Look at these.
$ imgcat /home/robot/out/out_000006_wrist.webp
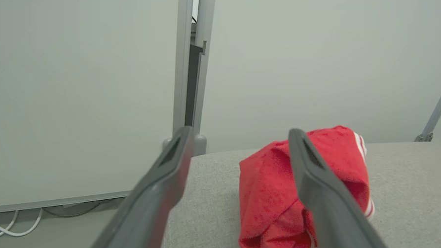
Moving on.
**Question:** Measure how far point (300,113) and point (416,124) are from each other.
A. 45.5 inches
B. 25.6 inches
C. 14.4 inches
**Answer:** B. 25.6 inches

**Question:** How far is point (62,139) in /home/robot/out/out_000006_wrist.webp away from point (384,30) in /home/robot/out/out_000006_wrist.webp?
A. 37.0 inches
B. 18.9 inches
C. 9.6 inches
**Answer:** A. 37.0 inches

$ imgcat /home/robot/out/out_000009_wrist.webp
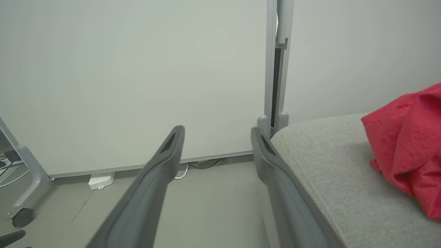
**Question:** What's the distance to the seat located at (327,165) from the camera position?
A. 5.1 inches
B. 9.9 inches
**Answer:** B. 9.9 inches

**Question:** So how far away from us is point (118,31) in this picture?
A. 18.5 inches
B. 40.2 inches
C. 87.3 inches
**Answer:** A. 18.5 inches

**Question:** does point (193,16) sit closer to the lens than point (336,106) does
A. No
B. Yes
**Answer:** B. Yes

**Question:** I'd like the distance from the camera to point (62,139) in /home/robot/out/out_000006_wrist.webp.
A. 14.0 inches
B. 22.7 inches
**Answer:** B. 22.7 inches

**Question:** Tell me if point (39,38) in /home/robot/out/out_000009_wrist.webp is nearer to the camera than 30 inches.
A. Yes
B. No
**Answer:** A. Yes

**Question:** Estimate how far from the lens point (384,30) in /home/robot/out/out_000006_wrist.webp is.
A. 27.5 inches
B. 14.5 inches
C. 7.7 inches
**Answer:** A. 27.5 inches

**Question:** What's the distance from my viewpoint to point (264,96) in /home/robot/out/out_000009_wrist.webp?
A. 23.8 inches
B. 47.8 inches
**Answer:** A. 23.8 inches

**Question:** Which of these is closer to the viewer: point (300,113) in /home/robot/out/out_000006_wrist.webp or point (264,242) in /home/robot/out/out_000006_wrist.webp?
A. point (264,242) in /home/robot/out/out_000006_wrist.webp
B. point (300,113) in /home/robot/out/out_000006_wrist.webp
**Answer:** A. point (264,242) in /home/robot/out/out_000006_wrist.webp

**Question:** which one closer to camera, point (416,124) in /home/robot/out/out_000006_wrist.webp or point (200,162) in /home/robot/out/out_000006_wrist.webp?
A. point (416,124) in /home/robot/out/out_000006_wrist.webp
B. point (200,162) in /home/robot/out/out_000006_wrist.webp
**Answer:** B. point (200,162) in /home/robot/out/out_000006_wrist.webp

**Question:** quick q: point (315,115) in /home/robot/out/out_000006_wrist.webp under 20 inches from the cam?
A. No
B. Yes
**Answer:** A. No

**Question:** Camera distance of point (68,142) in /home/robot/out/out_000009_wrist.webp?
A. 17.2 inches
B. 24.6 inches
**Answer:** B. 24.6 inches

